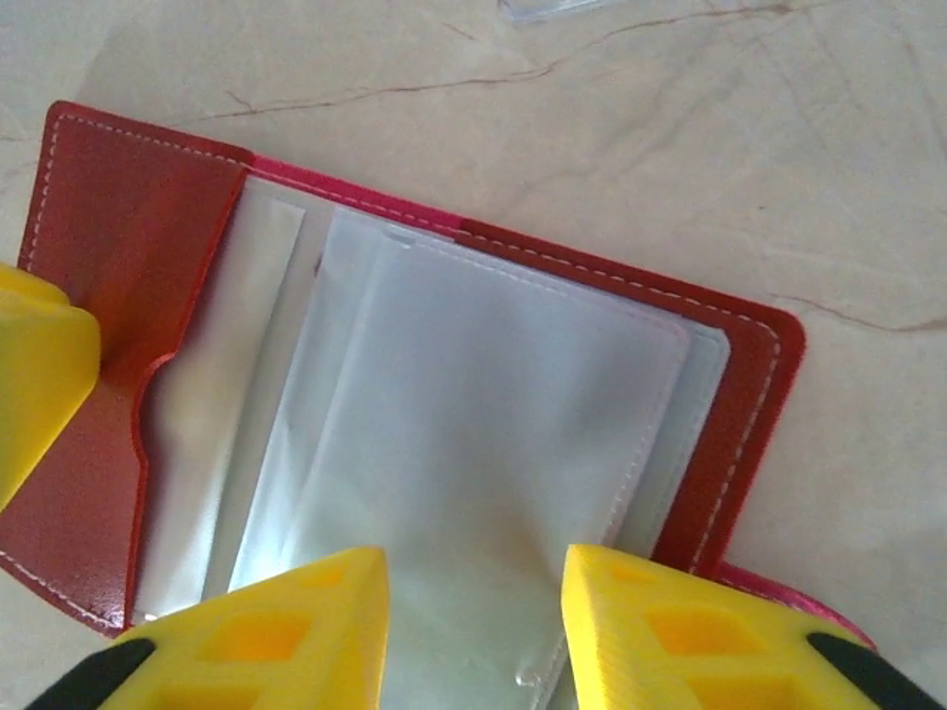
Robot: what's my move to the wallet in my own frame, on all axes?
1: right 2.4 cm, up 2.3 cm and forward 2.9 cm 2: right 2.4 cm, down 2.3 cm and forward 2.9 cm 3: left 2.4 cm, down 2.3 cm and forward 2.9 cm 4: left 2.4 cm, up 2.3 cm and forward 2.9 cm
4

